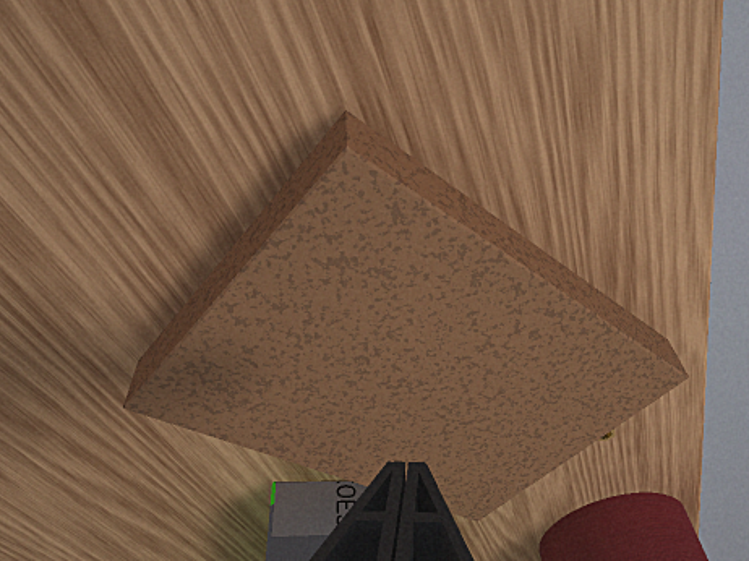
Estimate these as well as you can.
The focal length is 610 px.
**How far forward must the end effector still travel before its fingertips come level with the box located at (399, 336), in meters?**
About 0.071 meters.

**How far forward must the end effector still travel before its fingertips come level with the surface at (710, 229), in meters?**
About 0.105 meters.

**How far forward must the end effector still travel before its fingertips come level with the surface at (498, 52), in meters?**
About 0.066 meters.

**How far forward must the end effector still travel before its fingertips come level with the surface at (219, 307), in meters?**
About 0.055 meters.

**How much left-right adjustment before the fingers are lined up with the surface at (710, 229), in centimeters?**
10.7 centimeters right.

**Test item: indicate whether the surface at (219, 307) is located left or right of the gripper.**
Left.

